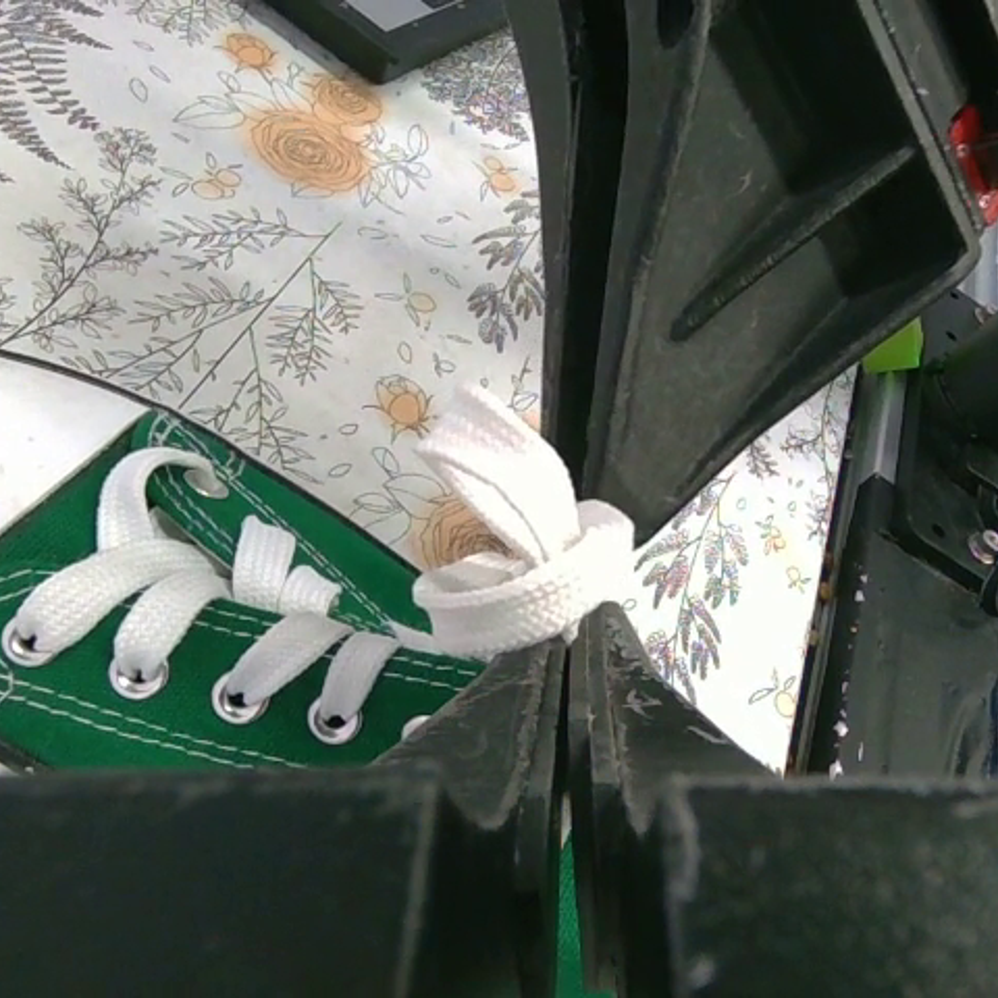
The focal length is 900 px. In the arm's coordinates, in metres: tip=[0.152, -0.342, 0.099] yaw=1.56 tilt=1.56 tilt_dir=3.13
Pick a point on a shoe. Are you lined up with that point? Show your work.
Shoe: at (46, 591)
Where the gripper would land if lowered vertically: (424, 802)
Offset right in the picture ≈ -0.083 m
Offset up in the picture ≈ 0.005 m
Picture right, in the arm's axes = (cos(yaw), sin(yaw)) = (cos(1.56), sin(1.56)) = (0.011, 1.000)
Picture up, in the arm's axes = (-sin(yaw), cos(yaw)) = (-1.000, 0.011)
Move = offset right × picture right + offset up × picture up = -0.083 × (0.011, 1.000) + 0.005 × (-1.000, 0.011) = (-0.006, -0.083) m
New position = tip + move = (0.152, -0.342) + (-0.006, -0.083) = (0.146, -0.425) m
Length of the move = √((-0.006)² + (-0.083)²) = 0.083 m
Lined up (within 0.02 m)? 0.083 ≥ 0.02, so no
